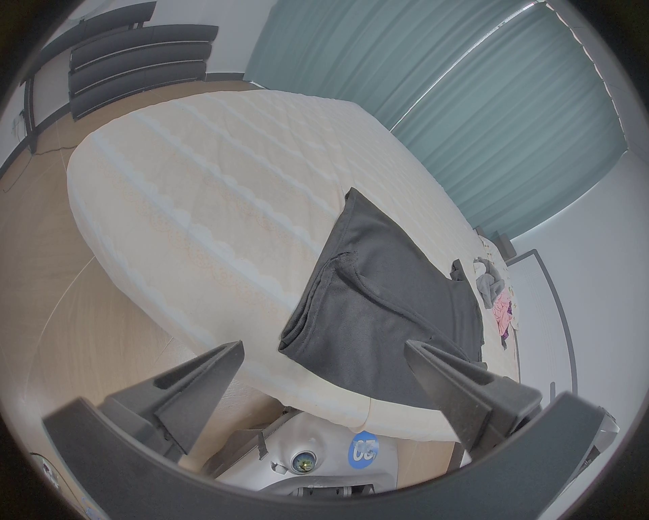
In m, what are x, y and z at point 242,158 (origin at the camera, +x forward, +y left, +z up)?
(0.219, 0.118, 0.146)

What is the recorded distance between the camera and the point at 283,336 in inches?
6.16

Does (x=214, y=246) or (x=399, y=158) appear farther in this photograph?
(x=399, y=158)

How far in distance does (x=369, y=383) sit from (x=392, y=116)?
1.75 meters

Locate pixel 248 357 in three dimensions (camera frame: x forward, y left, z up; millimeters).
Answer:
(139, 68, -88)

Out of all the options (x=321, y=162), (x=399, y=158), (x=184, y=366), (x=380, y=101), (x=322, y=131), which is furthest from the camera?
(x=380, y=101)

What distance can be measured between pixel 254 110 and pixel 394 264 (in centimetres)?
43.1

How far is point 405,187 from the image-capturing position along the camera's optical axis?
532 mm

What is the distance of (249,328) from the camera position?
0.15 metres

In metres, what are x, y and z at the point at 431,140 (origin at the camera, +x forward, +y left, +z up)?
(1.165, -0.920, 1.016)

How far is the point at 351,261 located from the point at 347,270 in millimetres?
15

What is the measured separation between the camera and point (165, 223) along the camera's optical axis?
134mm

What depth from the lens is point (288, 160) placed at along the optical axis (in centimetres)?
27.0

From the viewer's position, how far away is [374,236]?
0.28 m

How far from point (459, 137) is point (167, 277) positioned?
1.88 m

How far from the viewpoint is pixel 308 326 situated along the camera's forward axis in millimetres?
163

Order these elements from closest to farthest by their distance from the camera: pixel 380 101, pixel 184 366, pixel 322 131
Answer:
pixel 184 366 < pixel 322 131 < pixel 380 101

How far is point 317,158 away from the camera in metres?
0.32

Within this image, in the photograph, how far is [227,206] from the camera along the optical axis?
0.18 meters

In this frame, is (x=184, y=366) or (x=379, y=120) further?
(x=379, y=120)

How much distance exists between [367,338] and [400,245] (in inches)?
7.89

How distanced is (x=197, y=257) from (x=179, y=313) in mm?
54

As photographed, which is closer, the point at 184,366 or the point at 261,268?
the point at 184,366
